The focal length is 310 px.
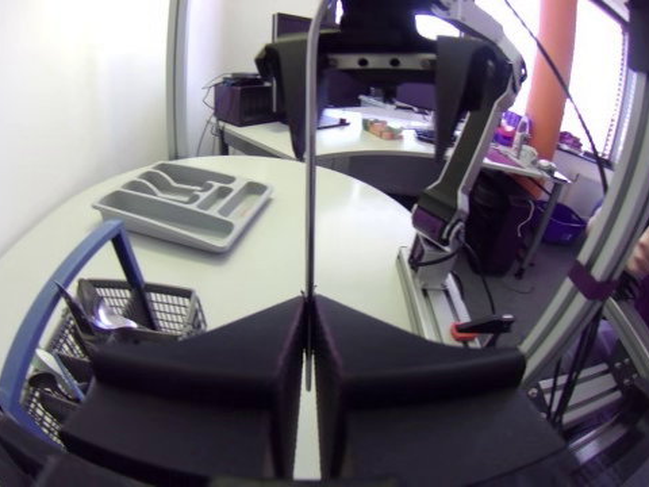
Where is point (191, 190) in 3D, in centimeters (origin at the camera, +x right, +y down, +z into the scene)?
(-33.7, -13.2, 71.6)

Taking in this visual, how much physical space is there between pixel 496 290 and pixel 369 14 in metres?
1.907

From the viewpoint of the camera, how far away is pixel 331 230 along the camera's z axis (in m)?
0.667

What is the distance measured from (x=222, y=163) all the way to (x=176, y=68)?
364 mm

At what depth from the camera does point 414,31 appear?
0.151 meters

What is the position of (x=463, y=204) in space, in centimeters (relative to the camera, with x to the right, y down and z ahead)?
(21.0, -5.5, 42.7)

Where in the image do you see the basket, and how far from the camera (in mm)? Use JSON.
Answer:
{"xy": [152, 310], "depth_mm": 317}

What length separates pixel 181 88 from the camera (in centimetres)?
83.4

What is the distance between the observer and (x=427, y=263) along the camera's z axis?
0.466m

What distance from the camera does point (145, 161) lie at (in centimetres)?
107.9

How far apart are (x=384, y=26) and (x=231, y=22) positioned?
2.202 metres

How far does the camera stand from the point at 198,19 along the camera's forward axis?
1.247m

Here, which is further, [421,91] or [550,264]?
[550,264]

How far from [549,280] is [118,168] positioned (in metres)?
2.606

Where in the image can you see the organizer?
(185, 203)

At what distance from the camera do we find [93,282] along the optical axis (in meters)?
0.287

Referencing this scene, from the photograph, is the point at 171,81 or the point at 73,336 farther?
the point at 171,81

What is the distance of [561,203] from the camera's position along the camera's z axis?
2.392 meters

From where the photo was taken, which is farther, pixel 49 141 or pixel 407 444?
pixel 49 141
